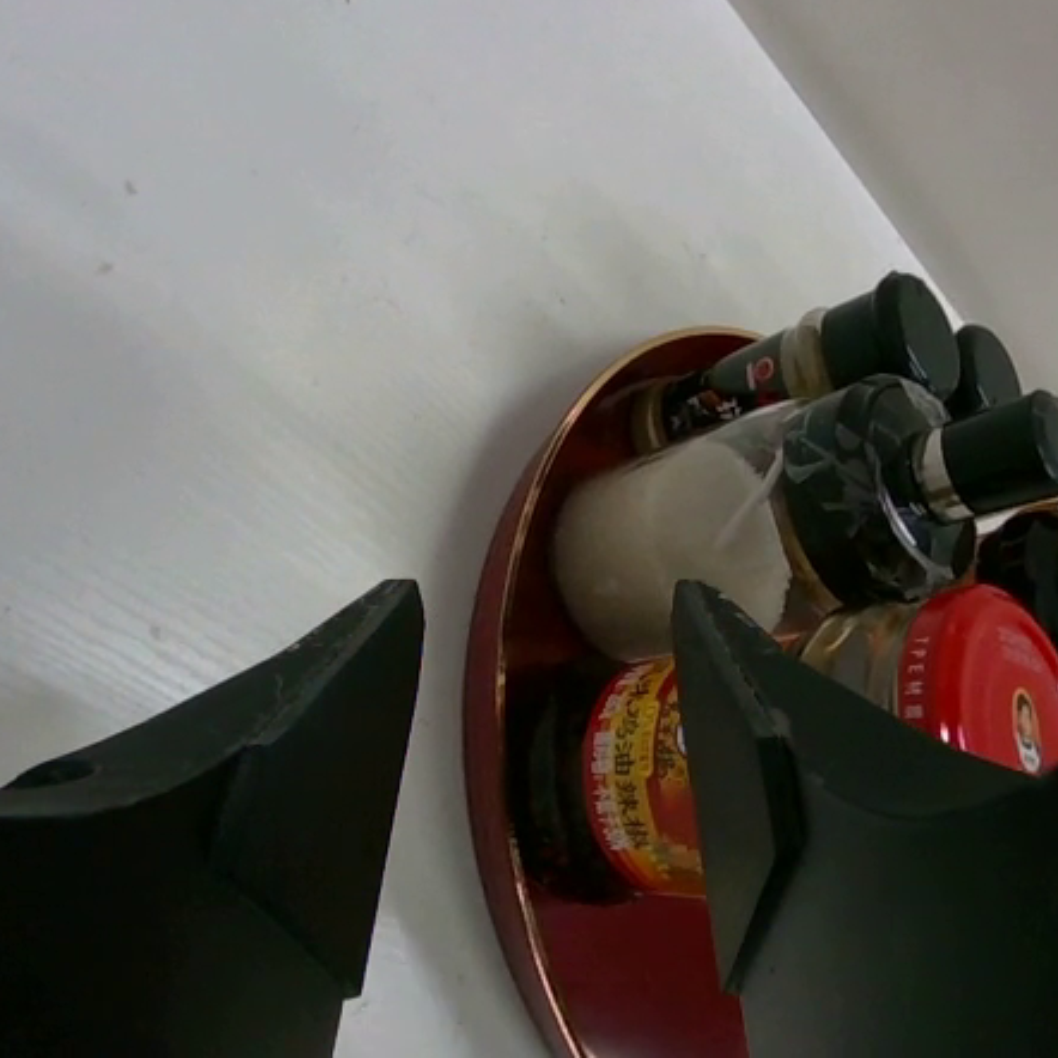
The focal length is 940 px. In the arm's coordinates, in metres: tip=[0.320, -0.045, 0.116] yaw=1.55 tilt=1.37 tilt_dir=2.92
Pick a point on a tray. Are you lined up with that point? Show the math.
Tray: pixel (616, 980)
Spot straight below the gripper: (244, 694)
Error right in the picture ≈ 0.119 m
Error up in the picture ≈ -0.066 m
Picture right, in the arm's axes = (cos(yaw), sin(yaw)) = (cos(1.55), sin(1.55)) = (0.021, 1.000)
Picture up, in the arm's axes = (-sin(yaw), cos(yaw)) = (-1.000, 0.021)
Move = error right × picture right + error up × picture up = 0.119 × (0.021, 1.000) + (-0.066) × (-1.000, 0.021) = (0.068, 0.118) m
Goal = tip + move = (0.320, -0.045) + (0.068, 0.118) = (0.388, 0.073) m
Length of the move = √(0.068² + 0.118²) = 0.136 m
Lined up (within 0.02 m)? 0.136 ≥ 0.02, so no
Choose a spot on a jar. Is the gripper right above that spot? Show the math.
Jar: pixel (838, 501)
Spot straight below the gripper: (244, 694)
Error right in the picture ≈ 0.087 m
Error up in the picture ≈ 0.041 m
Picture right, in the arm's axes = (cos(yaw), sin(yaw)) = (cos(1.55), sin(1.55)) = (0.021, 1.000)
Picture up, in the arm's axes = (-sin(yaw), cos(yaw)) = (-1.000, 0.021)
Move = error right × picture right + error up × picture up = 0.087 × (0.021, 1.000) + 0.041 × (-1.000, 0.021) = (-0.039, 0.088) m
Goal = tip + move = (0.320, -0.045) + (-0.039, 0.088) = (0.281, 0.043) m
Length of the move = √((-0.039)² + 0.088²) = 0.096 m
Lined up (within 0.02 m)? 0.096 ≥ 0.02, so no
